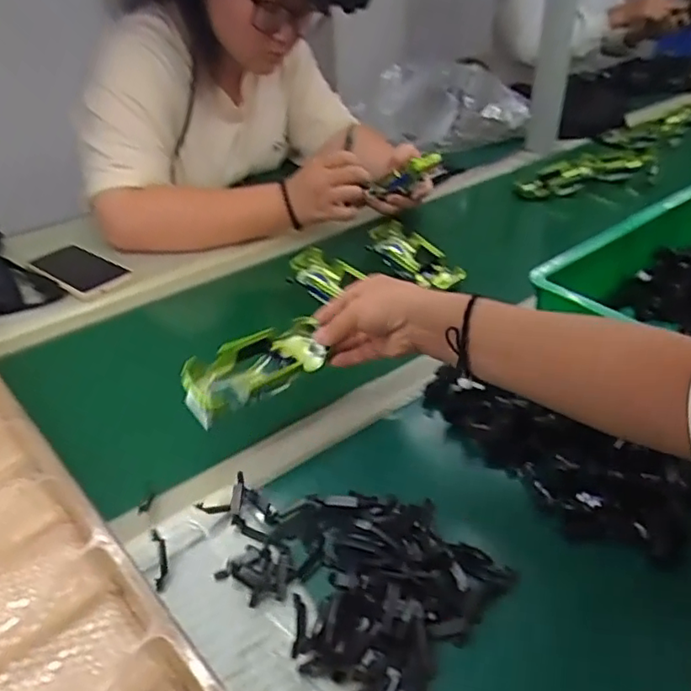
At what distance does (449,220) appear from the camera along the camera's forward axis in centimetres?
108.4

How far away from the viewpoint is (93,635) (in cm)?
37.9

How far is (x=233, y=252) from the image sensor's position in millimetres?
819

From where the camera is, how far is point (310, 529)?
446mm

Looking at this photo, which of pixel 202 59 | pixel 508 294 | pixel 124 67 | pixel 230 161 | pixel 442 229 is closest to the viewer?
pixel 124 67

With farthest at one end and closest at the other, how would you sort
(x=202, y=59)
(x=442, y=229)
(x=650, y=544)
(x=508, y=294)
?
(x=508, y=294) > (x=442, y=229) > (x=202, y=59) > (x=650, y=544)

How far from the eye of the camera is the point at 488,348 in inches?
17.29

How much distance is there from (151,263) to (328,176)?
10.32 inches

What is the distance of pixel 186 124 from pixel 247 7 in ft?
0.620

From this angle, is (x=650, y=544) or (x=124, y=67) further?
(x=124, y=67)

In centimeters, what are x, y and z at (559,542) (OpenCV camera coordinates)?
(15.4, 14.2, 42.7)

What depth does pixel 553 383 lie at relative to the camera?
0.429 meters

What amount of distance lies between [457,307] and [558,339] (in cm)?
8.3

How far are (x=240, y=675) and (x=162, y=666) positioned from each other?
4.8 cm

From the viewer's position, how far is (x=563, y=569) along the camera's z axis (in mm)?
409

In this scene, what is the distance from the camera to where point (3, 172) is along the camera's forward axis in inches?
63.30

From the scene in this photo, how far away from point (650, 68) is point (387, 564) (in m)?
1.602

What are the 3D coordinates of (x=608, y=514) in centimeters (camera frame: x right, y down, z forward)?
(19.3, 12.4, 43.6)

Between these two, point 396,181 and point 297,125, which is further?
point 297,125

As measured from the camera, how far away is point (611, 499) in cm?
44.5

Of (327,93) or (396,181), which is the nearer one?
(396,181)

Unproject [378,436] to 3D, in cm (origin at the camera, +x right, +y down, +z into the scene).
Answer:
(3.0, 8.2, 53.4)

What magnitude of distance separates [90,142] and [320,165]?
0.327 meters
